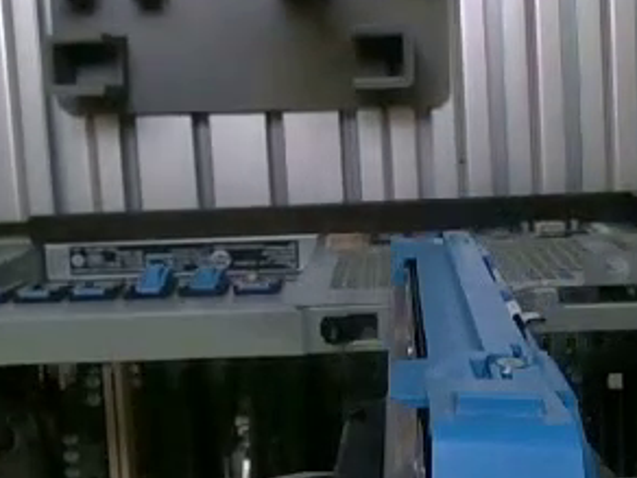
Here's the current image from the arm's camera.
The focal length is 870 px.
Prompt: Need to know how much deeper the point at x=334, y=3 is than the point at x=195, y=282.
Response: 11.0 cm

Prompt: What's nearer the camera in this picture, the point at x=116, y=417 or the point at x=461, y=444?
Response: The point at x=461, y=444

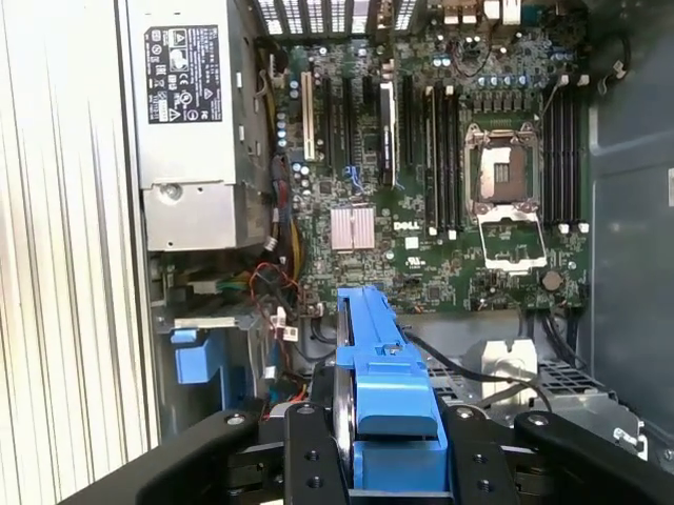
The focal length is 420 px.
Prompt: What's nearer the camera in this picture, the point at x=491, y=282 or the point at x=263, y=304?
Response: The point at x=263, y=304

